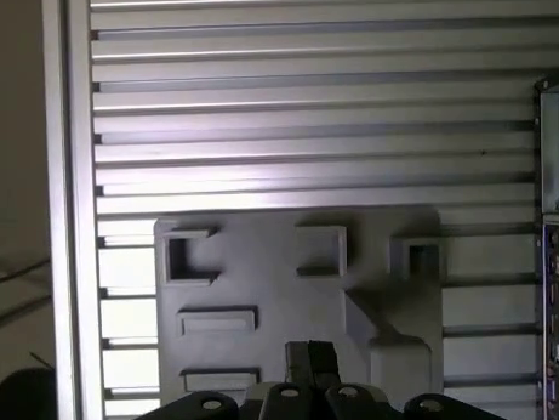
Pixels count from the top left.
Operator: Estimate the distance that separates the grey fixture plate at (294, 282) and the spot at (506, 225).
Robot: About 6.7 inches.
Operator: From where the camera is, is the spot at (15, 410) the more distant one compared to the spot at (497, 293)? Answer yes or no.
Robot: Yes.
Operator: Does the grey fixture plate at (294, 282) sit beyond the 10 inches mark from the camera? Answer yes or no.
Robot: Yes.
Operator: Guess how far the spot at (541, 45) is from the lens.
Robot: About 14.5 inches.
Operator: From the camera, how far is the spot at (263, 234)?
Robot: About 14.3 inches.
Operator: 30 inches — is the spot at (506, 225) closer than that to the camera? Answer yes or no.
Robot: Yes.
